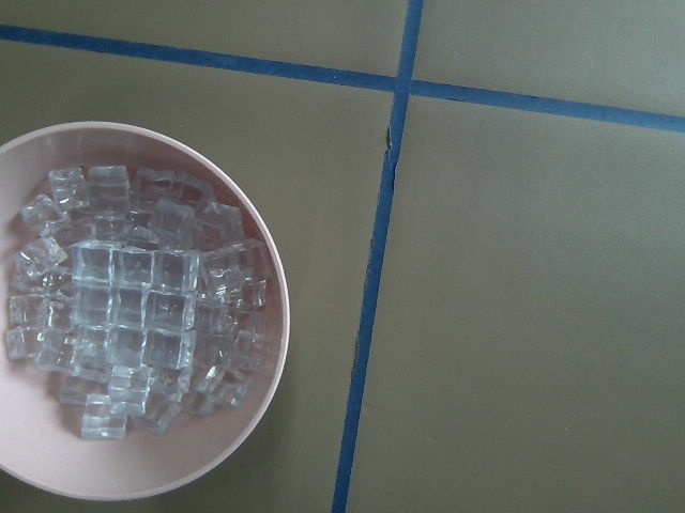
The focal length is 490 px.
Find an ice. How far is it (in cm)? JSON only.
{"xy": [103, 422], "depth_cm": 30.7}
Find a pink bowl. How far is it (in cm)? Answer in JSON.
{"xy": [44, 453], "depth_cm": 28.7}
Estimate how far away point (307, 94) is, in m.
0.343
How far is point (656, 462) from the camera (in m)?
0.353
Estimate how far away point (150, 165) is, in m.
0.299
